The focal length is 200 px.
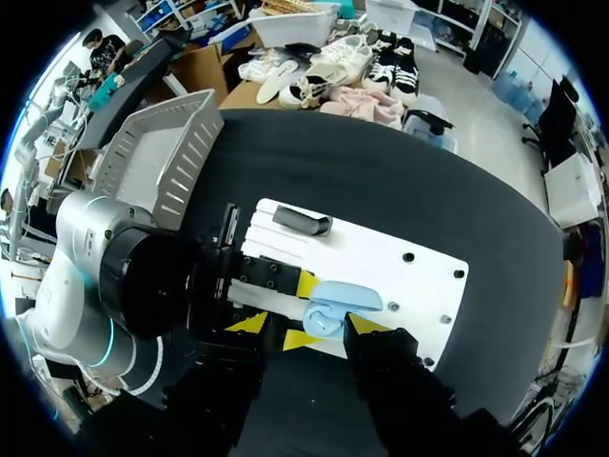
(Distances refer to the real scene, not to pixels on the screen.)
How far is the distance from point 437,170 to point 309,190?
0.637 ft

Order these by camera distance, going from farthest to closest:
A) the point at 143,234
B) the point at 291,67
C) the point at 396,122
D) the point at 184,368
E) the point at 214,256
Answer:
1. the point at 291,67
2. the point at 396,122
3. the point at 184,368
4. the point at 214,256
5. the point at 143,234

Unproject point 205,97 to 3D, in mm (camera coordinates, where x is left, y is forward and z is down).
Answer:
(176, 244, -240)

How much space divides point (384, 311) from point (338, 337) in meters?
0.112

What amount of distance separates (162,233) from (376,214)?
22.9 centimetres

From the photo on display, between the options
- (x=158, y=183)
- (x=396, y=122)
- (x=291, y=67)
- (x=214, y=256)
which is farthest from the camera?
(x=291, y=67)

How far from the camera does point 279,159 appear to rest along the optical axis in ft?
0.901

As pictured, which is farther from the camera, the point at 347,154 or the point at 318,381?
the point at 347,154

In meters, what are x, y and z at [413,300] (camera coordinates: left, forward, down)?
(-0.127, 0.212, 0.074)

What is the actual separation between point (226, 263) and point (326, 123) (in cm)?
25.9

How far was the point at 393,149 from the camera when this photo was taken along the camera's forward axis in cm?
25.6

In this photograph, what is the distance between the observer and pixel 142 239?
82mm

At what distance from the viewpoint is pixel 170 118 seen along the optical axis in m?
0.299

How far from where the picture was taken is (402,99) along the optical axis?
501mm

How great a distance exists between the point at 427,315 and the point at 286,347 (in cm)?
18.0

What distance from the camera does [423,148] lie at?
9.88 inches

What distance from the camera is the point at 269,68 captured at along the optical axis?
57.7cm

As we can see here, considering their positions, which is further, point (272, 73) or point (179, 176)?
point (272, 73)

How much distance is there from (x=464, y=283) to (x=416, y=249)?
91 mm

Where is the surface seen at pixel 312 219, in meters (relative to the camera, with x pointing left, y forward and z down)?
(-0.004, 0.223, -0.022)

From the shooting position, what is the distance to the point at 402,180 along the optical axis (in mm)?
246

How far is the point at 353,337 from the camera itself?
3.43 inches

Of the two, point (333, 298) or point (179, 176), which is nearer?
point (333, 298)
